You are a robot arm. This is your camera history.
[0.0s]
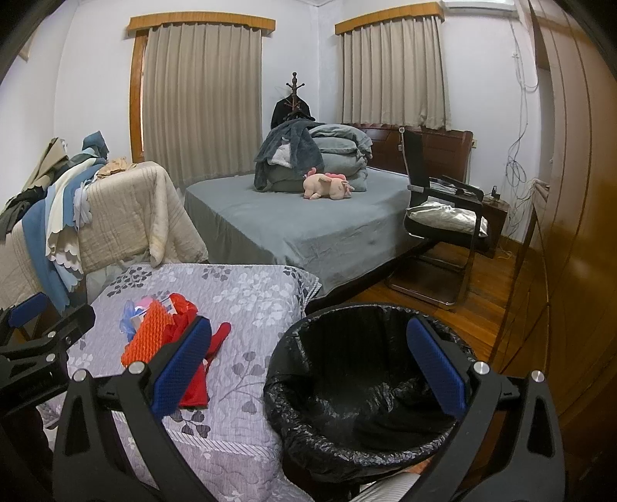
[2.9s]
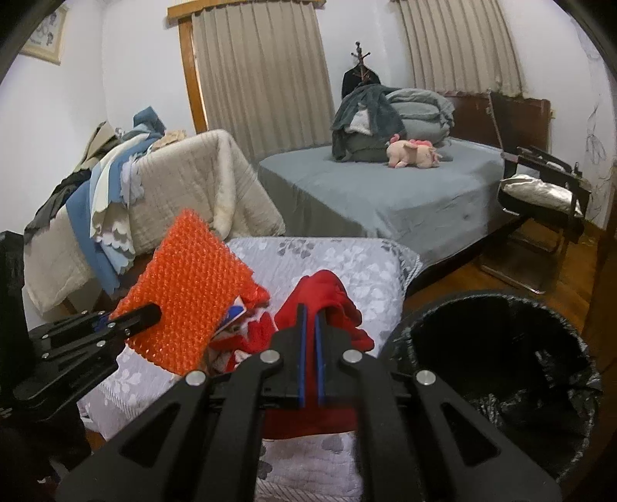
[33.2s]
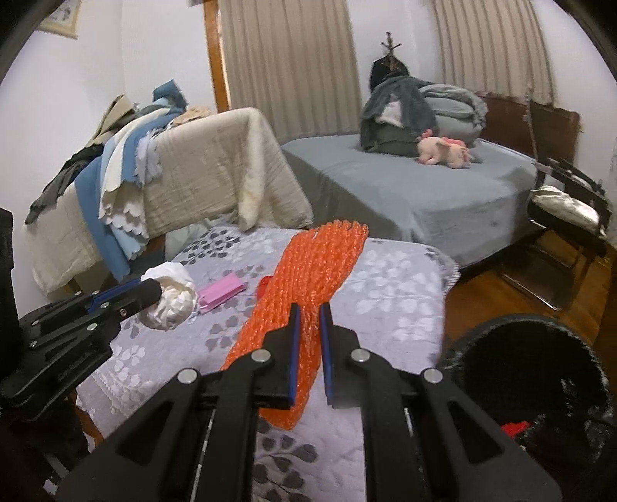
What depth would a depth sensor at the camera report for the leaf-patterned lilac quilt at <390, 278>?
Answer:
Looks like 37.5 cm.
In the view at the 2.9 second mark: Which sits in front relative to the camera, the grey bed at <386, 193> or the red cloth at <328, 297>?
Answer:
The red cloth sits closer.
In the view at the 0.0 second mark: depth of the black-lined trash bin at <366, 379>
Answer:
Estimated at 44.3 cm.
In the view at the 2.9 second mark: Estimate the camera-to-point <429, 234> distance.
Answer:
Approximately 83.6 cm.
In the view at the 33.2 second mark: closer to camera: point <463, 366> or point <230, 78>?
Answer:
Point <463, 366> is nearer the lens.
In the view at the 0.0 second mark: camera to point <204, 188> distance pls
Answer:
Around 181.4 cm.
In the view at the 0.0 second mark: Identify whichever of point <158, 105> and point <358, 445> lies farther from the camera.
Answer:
I'd go with point <158, 105>.
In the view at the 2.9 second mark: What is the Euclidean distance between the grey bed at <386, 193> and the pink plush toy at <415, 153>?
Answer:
It comes to 50.8 cm.
